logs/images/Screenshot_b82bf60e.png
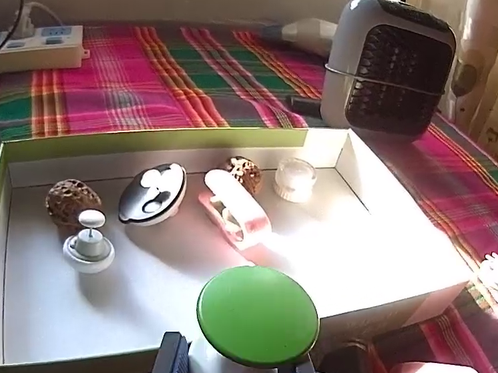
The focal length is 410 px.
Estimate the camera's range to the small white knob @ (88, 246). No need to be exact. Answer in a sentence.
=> In this image, the depth of the small white knob @ (88, 246) is roughly 190 mm.
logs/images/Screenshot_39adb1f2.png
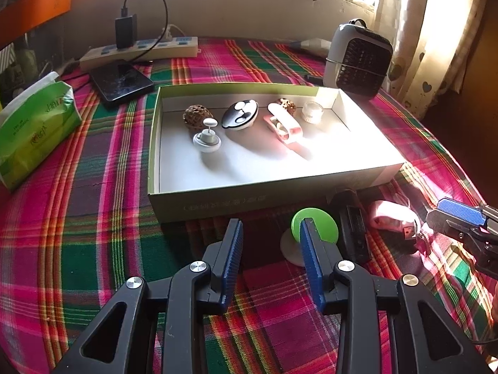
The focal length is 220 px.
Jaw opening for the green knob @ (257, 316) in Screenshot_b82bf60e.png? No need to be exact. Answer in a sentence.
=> In reality, the green knob @ (257, 316) in Screenshot_b82bf60e.png is 33 mm wide.
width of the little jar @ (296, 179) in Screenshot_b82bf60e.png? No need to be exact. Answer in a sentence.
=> Edge to edge, the little jar @ (296, 179) in Screenshot_b82bf60e.png spans 28 mm.
